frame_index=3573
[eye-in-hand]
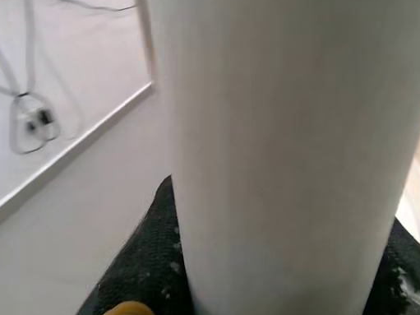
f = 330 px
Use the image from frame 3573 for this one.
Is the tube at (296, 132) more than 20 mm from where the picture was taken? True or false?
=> true
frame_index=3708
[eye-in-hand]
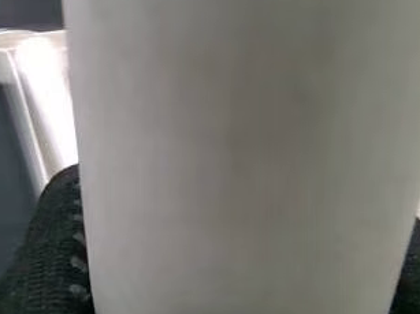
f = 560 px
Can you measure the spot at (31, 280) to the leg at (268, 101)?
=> about 32 mm
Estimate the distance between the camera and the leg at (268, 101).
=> about 53 mm
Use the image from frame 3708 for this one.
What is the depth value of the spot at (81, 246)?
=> about 65 mm
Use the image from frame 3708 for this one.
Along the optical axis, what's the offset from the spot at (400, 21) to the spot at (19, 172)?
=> about 355 mm
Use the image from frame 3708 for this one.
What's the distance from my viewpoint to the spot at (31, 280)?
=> about 60 mm
